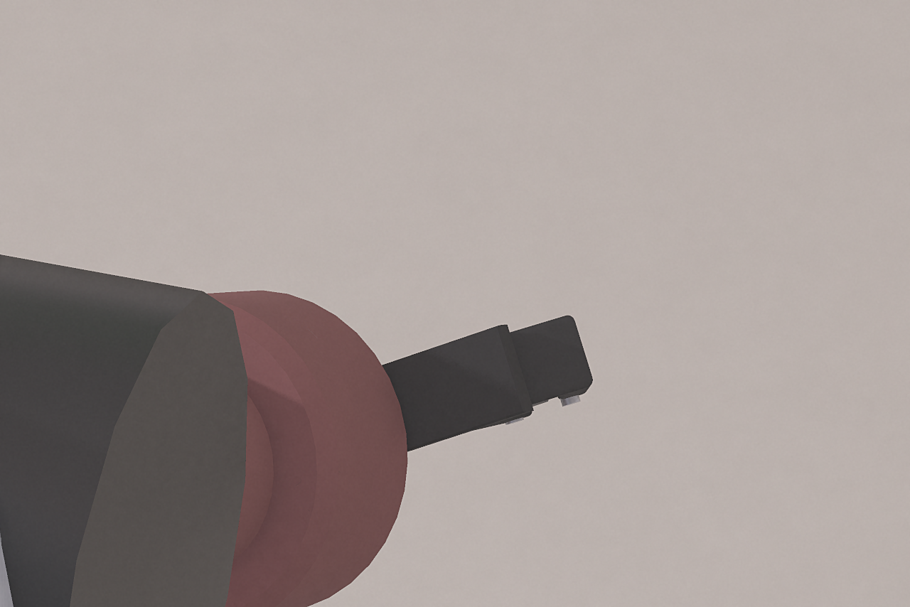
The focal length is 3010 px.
how far is the spot at (593,360) from the spot at (44,257) in real life
Answer: 0.40 m
Pick the nearer of the spot at (343,411) and the spot at (499,187).
Answer: the spot at (343,411)
what is the distance from camera to the spot at (593,360) minus the distance to the spot at (126,290)
Answer: 1.53 m
Check: the spot at (326,500) nearer than 0.26 m to camera? Return a boolean.
Answer: false
I'd like the distance from the camera to the spot at (670,128).
Answer: 2.24 m
At what distance from the camera does the spot at (44,257) appear?
Answer: 2.13 m
I need the actual distance from the spot at (499,187) to the spot at (126,290), not the on-screen one.
Answer: 1.67 m
